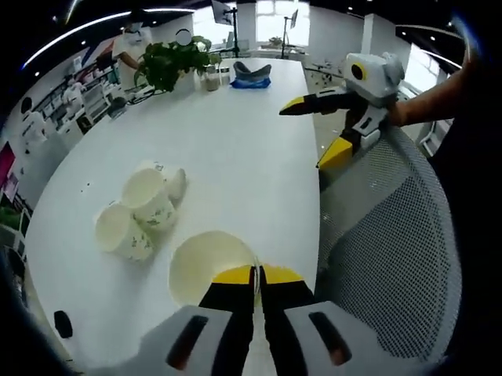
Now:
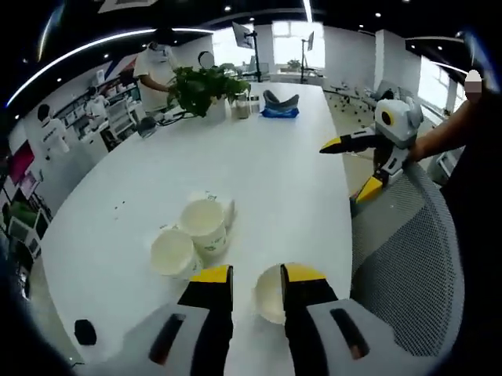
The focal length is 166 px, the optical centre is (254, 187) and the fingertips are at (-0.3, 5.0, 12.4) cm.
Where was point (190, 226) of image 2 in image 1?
[130, 199]
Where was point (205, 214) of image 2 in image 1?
[146, 184]
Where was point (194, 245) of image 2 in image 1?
[133, 219]
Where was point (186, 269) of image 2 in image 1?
[123, 244]
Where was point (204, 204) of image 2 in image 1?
[145, 174]
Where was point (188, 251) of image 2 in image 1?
[124, 225]
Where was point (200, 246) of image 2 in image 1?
[142, 220]
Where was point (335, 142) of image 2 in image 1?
[297, 102]
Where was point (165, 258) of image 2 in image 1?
[107, 234]
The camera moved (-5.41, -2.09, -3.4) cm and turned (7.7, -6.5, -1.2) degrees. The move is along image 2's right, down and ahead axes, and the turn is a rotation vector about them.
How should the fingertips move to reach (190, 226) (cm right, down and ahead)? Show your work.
Match in image 1: (130, 199)
Lens distortion: too large to triangulate
Depth ≈ 23.0 cm
Right of the camera ≈ -9.6 cm
Down from the camera ≈ 5.9 cm
From the fingertips = (right, down, depth) − fingertips = (-9.6, 5.9, 23.0) − (-0.3, 5.0, 12.4) = (-9.3, 0.9, 10.6) cm
Between the fingers? no
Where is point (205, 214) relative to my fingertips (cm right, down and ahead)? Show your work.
Match in image 1: (146, 184)
Lens distortion: too large to triangulate
Depth ≈ 25.2 cm
Right of the camera ≈ -7.7 cm
Down from the camera ≈ 4.3 cm
From the fingertips = (right, down, depth) − fingertips = (-7.7, 4.3, 25.2) − (-0.3, 5.0, 12.4) = (-7.4, -0.7, 12.8) cm
Between the fingers? no
